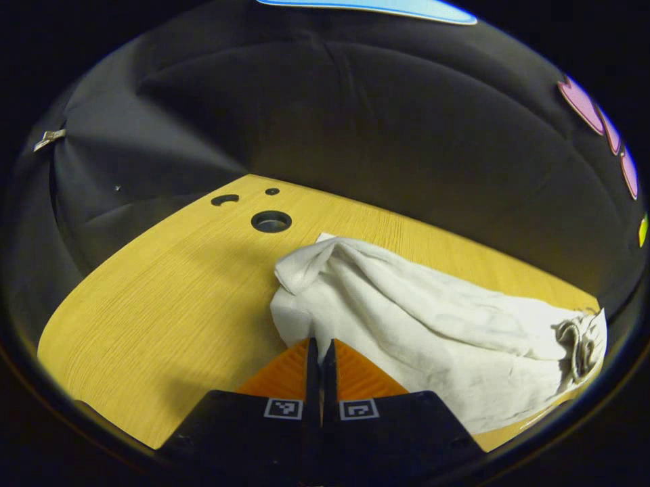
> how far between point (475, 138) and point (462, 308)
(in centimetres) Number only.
20.8
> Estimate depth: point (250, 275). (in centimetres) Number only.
19.4
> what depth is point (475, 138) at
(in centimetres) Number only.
16.8
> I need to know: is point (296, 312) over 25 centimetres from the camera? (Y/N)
N
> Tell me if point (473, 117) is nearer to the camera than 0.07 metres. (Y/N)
N
